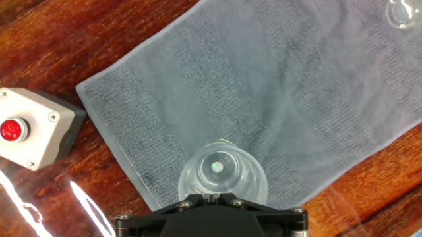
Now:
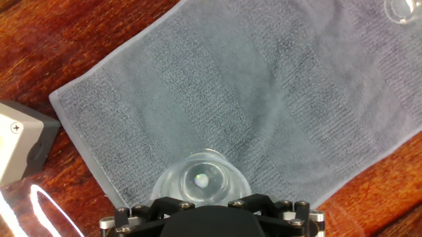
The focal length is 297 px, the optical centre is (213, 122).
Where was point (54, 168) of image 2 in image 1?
[80, 154]
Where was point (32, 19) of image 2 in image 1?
[60, 14]
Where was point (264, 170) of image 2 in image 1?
[272, 159]
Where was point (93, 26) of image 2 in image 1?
[117, 23]
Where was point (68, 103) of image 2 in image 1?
[94, 94]
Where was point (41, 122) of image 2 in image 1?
[72, 112]
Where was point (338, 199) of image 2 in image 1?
[338, 186]
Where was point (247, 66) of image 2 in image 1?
[259, 64]
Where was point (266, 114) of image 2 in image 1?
[275, 108]
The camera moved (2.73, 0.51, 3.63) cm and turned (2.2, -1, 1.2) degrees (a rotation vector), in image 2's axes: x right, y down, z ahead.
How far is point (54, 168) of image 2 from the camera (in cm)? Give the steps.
In image 1: (80, 154)
Lens distortion: small
With the camera's turn undone = (80, 154) rotated by (-2.2, 1, -1.2) degrees = (86, 168)
Shift in x = 86 − 54 = 32 px
Pixels from centre = 86 − 213 = -127 px
Depth = (focal length × move right − pixels from centre × move ahead) / shift = (297 × 2.73 − (-127) × 3.63) / 32 = (810.81 − (-461.01)) / 32 = 1271.82 / 32 = 39.7 cm
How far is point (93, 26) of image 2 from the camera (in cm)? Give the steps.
In image 1: (117, 23)
Lens distortion: small
With the camera's turn undone = (117, 23) rotated by (-2.2, 1, -1.2) degrees = (122, 38)
Shift in x = 122 − 93 = 29 px
Pixels from centre = 122 − 213 = -91 px
Depth = (focal length × move right − pixels from centre × move ahead) / shift = (297 × 2.73 − (-91) × 3.63) / 29 = (810.81 − (-330.33)) / 29 = 1141.14 / 29 = 39.3 cm
